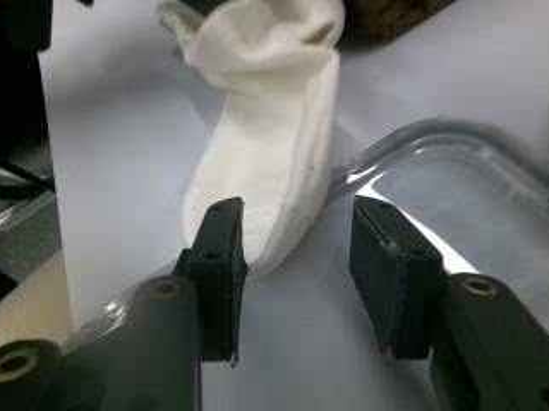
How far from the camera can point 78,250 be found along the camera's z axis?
0.587 feet

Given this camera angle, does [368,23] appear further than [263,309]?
Yes

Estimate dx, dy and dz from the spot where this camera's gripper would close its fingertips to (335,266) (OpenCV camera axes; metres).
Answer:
(0.016, 0.013, 0.020)

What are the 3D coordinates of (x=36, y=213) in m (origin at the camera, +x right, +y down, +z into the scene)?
(-0.814, 0.027, 1.246)

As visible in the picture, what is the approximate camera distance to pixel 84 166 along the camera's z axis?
0.698 feet

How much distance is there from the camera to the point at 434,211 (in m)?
0.13

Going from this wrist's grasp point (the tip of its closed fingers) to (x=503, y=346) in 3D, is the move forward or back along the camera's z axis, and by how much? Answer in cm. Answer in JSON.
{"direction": "back", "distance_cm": 5.8}

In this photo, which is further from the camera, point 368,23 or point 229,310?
point 368,23

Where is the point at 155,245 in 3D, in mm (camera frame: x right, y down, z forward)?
(-53, 18, 165)

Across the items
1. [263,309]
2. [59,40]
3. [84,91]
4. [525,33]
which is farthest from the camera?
[59,40]

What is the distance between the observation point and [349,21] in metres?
0.18

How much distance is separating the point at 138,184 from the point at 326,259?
4.30 inches

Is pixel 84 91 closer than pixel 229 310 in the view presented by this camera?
No

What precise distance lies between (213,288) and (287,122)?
0.274ft

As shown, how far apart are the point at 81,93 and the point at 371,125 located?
0.21 metres

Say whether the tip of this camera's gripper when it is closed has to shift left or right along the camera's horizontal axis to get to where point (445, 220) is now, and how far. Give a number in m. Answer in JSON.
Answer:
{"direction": "right", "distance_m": 0.052}

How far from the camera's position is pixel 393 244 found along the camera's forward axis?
77 millimetres

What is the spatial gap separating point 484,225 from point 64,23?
37.9 centimetres

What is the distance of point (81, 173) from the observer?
211 millimetres

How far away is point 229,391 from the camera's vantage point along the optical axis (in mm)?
122

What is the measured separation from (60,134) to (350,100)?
0.19 meters

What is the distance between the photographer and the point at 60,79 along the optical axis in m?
0.28

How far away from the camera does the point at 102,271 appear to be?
0.17 meters

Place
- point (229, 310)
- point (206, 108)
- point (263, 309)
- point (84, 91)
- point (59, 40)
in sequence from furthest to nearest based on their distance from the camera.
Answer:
point (59, 40) → point (84, 91) → point (206, 108) → point (263, 309) → point (229, 310)

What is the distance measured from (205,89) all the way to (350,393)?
17.2cm

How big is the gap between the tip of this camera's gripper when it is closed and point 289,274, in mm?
30

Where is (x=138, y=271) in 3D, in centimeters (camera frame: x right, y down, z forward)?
(-6.0, 2.9, 16.1)
